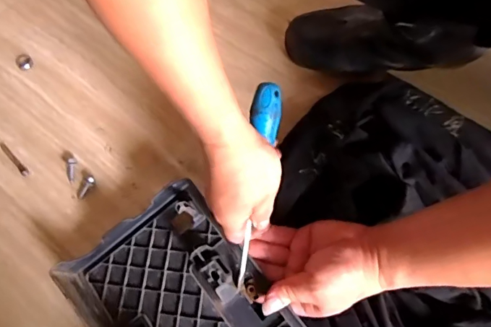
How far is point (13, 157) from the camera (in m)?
0.524
